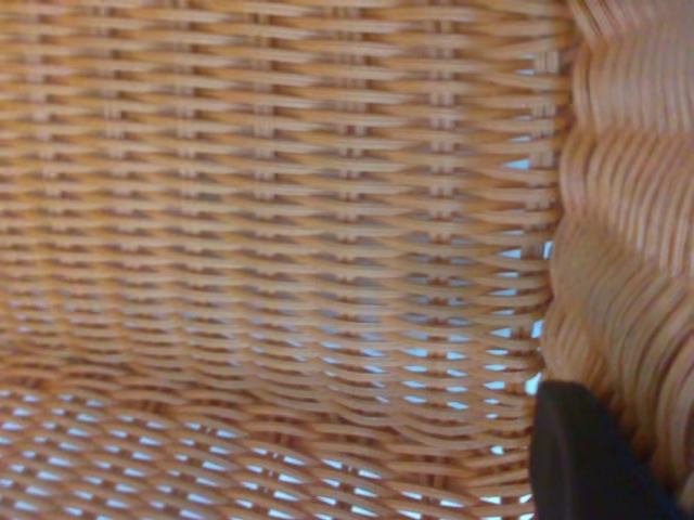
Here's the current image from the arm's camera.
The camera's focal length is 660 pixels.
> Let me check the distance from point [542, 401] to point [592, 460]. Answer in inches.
Around 0.9 in.
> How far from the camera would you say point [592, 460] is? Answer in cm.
Around 9.5 cm.
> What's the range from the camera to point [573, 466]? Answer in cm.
Around 9.3 cm.
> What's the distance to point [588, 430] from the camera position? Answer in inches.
Around 4.0 in.
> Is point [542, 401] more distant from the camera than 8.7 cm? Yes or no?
Yes.
